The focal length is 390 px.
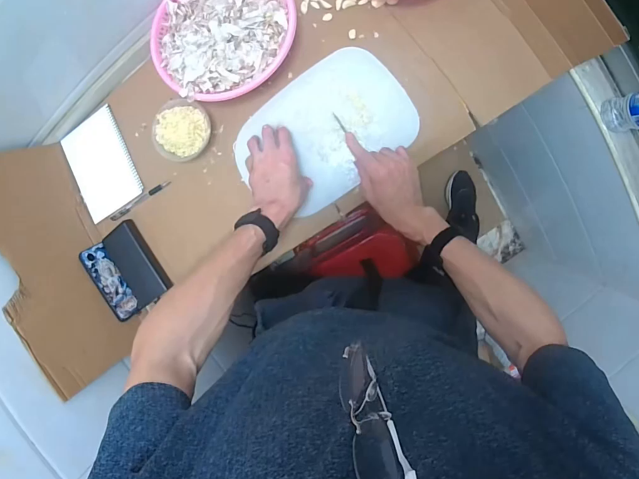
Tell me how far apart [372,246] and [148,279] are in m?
0.567

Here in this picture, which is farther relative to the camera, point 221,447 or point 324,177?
point 324,177

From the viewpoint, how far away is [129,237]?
2.192ft

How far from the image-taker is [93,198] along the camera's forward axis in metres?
0.678

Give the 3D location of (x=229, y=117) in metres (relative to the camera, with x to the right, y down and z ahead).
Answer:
(-0.158, -0.216, 0.643)

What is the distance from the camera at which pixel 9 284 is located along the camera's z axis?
0.471 m

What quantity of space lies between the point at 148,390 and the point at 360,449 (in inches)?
7.74

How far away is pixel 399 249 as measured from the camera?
0.986 meters

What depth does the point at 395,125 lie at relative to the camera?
0.623m

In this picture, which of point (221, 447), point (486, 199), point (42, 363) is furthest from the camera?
point (486, 199)

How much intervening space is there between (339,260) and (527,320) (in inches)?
25.67

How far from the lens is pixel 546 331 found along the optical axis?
0.370 meters

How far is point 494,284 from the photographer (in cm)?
44.3

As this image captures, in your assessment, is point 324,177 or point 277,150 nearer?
point 277,150

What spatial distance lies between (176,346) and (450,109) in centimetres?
56.8

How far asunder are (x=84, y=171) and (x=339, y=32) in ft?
1.852

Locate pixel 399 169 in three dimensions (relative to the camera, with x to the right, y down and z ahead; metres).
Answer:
(0.119, -0.104, 0.562)

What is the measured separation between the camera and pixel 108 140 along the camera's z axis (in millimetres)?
664

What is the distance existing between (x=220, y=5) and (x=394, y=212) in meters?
0.445

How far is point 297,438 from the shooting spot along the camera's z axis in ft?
0.737

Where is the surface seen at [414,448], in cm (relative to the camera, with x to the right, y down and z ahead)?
(5.7, 12.2, 19.7)

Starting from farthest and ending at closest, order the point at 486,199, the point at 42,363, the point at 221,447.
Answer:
1. the point at 486,199
2. the point at 42,363
3. the point at 221,447
